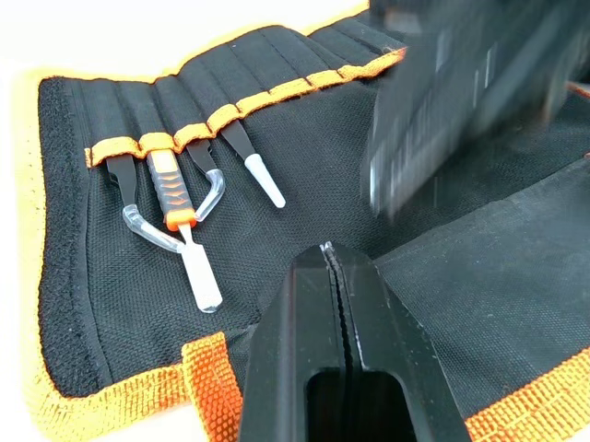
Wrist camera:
Give me the depth of the point at (470, 28).
a: 7.2 cm
b: 4.3 cm
=> a
what's the real distance the point at (63, 250) to the point at (494, 132)
a: 22.5 cm
b: 11.7 cm
=> b
Depth to the point at (63, 250), please.
a: 10.7 cm
b: 22.4 cm
=> a
How far is the point at (530, 337) from where the picture was taken?
a: 8.5 cm
b: 15.1 cm
c: 27.0 cm
=> a
Report the depth value at the point at (196, 384).
a: 4.4 cm
b: 14.2 cm
c: 7.9 cm
d: 2.4 cm
=> c
Next, the distance between the point at (103, 394) and the point at (530, 337).
a: 6.1 cm
b: 27.6 cm
c: 16.6 cm
d: 10.0 cm
=> d
Guess how far the point at (387, 151) is from the lens.
a: 13.6 cm
b: 25.4 cm
c: 7.3 cm
=> c
Let me know the depth of the point at (103, 394).
a: 4.9 cm
b: 8.2 cm
c: 2.9 cm
d: 1.7 cm
=> b
